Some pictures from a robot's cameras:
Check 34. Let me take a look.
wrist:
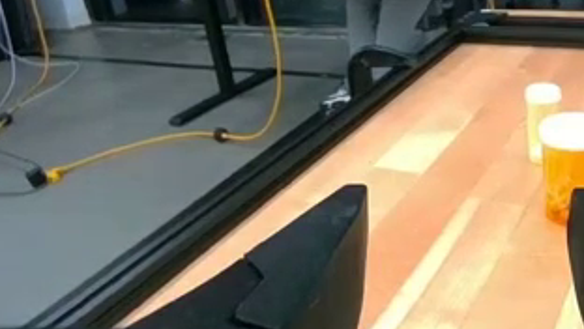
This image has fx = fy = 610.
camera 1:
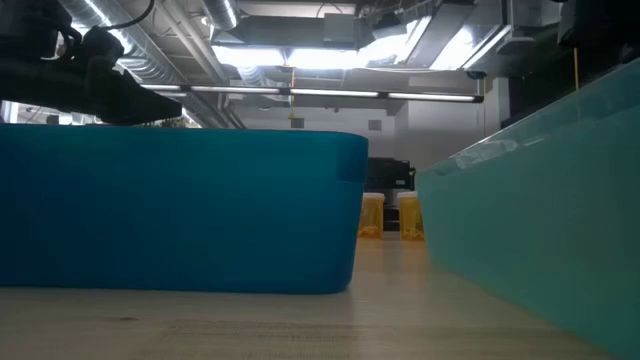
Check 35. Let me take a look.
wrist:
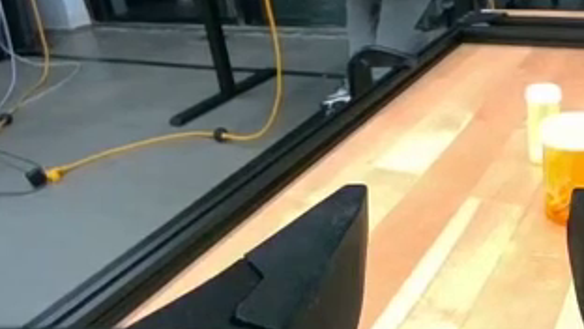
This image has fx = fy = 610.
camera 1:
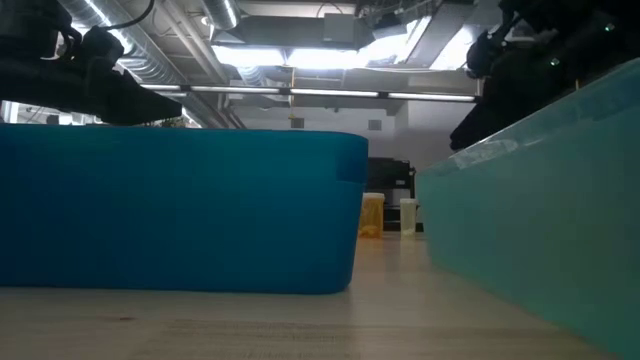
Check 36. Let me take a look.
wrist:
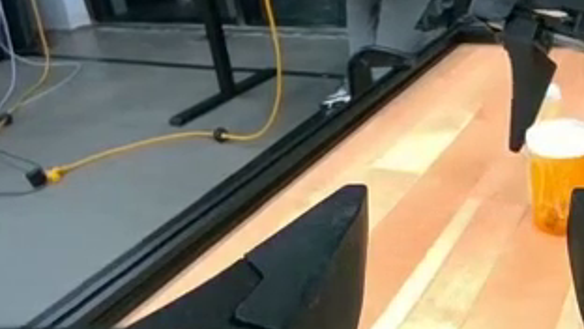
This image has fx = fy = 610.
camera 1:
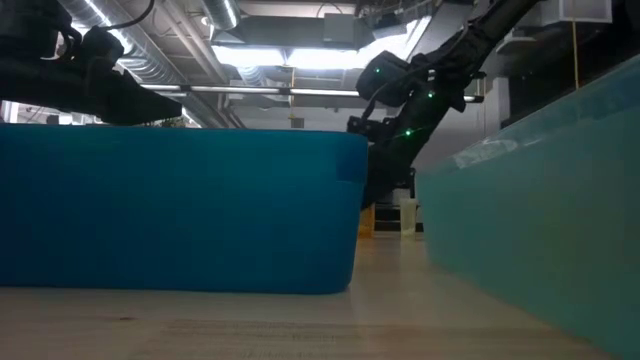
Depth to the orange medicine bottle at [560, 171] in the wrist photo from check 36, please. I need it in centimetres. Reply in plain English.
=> The orange medicine bottle at [560, 171] in the wrist photo from check 36 appears at a camera distance of 35.9cm.
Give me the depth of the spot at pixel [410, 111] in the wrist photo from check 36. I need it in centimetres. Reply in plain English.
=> The distance between the camera and the spot at pixel [410, 111] in the wrist photo from check 36 comes out to 60.0cm.
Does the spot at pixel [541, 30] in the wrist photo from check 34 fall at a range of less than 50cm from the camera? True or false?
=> false
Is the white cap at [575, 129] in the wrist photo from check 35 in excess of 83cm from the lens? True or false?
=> false
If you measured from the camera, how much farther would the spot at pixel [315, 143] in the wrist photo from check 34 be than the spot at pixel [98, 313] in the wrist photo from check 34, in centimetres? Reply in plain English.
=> Compared with the spot at pixel [98, 313] in the wrist photo from check 34, the spot at pixel [315, 143] in the wrist photo from check 34 is farther from the lens by 17.1cm.
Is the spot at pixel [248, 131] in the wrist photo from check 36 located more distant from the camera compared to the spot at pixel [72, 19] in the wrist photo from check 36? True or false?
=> false
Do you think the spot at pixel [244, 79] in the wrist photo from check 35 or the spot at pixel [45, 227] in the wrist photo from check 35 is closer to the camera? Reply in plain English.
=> The spot at pixel [244, 79] in the wrist photo from check 35 and the spot at pixel [45, 227] in the wrist photo from check 35 differ in depth, and the closer of them is the spot at pixel [45, 227] in the wrist photo from check 35.
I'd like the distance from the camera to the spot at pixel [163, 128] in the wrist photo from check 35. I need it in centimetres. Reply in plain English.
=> Relative to the camera, the spot at pixel [163, 128] in the wrist photo from check 35 sits at a depth of 310.2cm.
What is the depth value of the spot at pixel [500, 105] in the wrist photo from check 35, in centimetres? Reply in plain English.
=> The range from the camera to the spot at pixel [500, 105] in the wrist photo from check 35 is 57.5cm.
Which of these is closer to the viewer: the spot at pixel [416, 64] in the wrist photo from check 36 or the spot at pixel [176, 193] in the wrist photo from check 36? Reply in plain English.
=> Looking at the spot at pixel [416, 64] in the wrist photo from check 36 and the spot at pixel [176, 193] in the wrist photo from check 36, the camera sits closer to the spot at pixel [416, 64] in the wrist photo from check 36.
